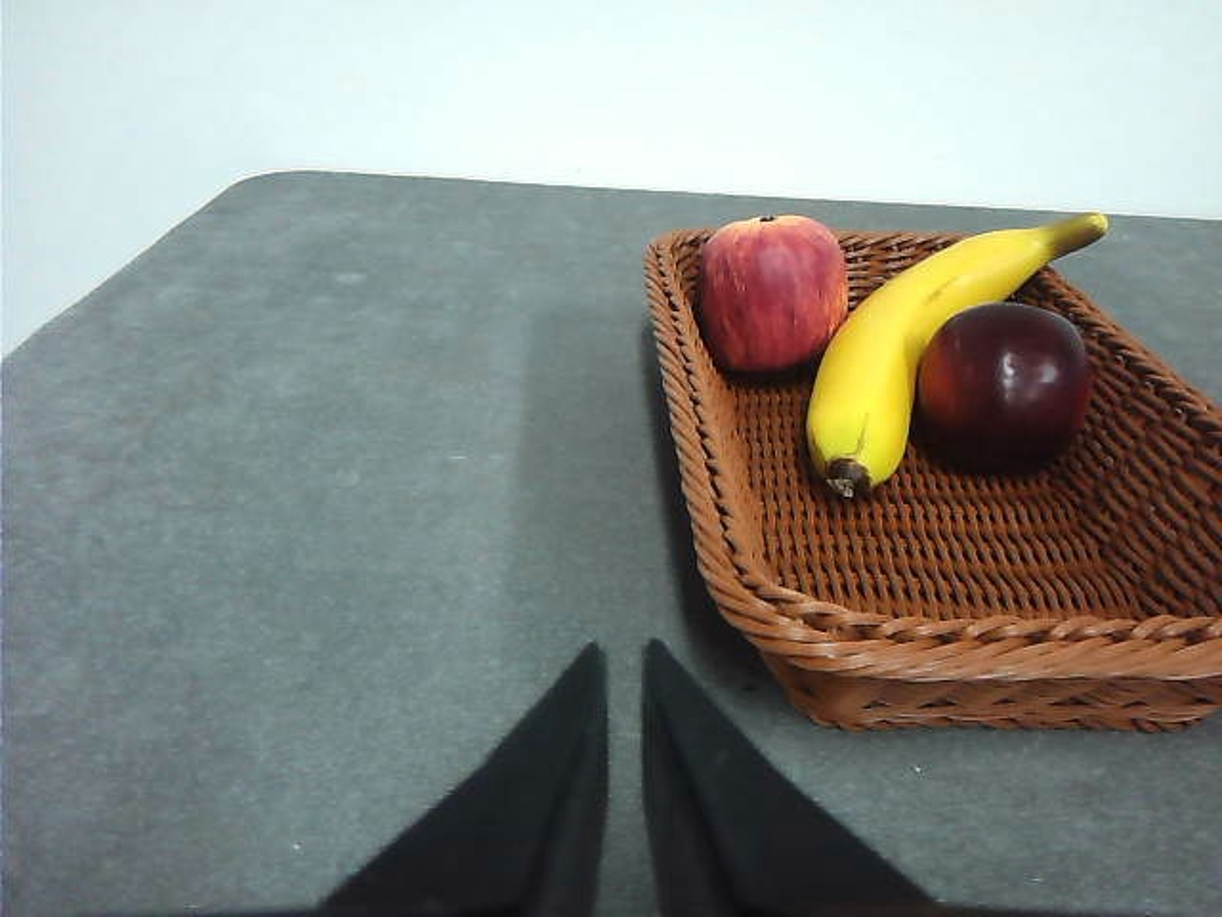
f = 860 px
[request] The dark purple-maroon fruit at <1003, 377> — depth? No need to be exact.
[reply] Roughly 13 in.
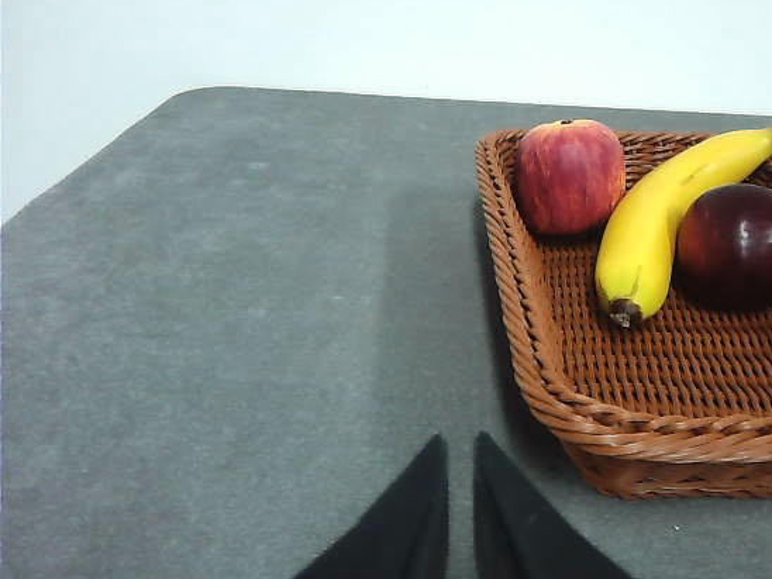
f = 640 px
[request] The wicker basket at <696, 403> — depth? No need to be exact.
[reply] Roughly 11 in.
